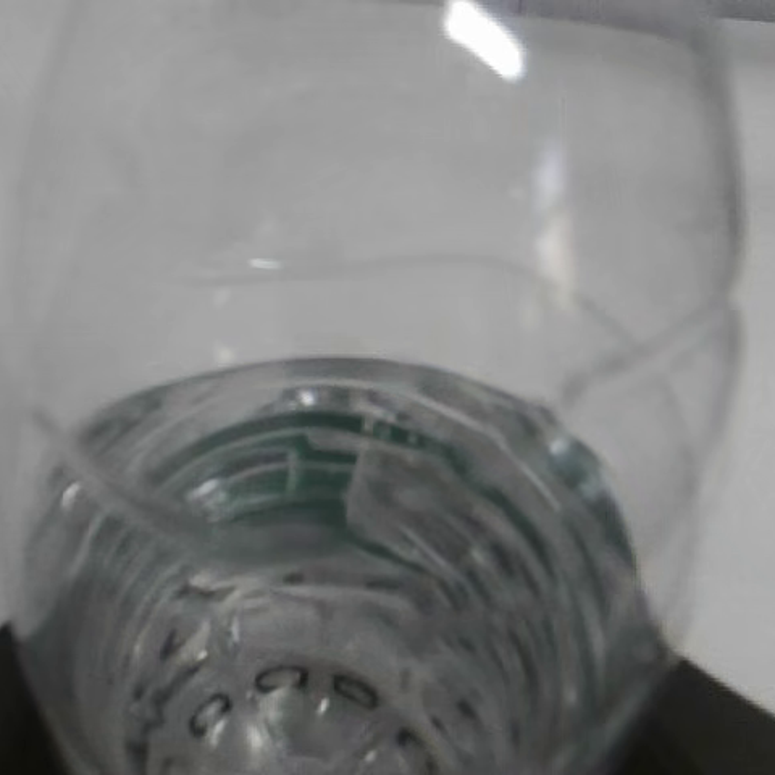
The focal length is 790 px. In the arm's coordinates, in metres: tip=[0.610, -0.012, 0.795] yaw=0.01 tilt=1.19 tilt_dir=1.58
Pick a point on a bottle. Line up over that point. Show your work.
Bottle: pixel (360, 406)
Where the gripper would land: (303, 741)
Gap right in the image ~ 0.015 m
Gap up in the image ~ 0.082 m
Image right, in the arm's axes = (cos(yaw), sin(yaw)) = (cos(0.01), sin(0.01)) = (1.000, 0.010)
Image up, in the arm's axes = (-sin(yaw), cos(yaw)) = (-0.010, 1.000)
Move = gap right * image right + gap up * image up = 0.015 * (1.000, 0.010) + 0.082 * (-0.010, 1.000) = (0.014, 0.082) m
Target = tip + move = (0.610, -0.012) + (0.014, 0.082) = (0.624, 0.070) m
Distance to move = sqrt(0.014**2 + 0.082**2) = 0.083 m
Already lined up (within 0.02 m)? 0.083 >= 0.02, so no
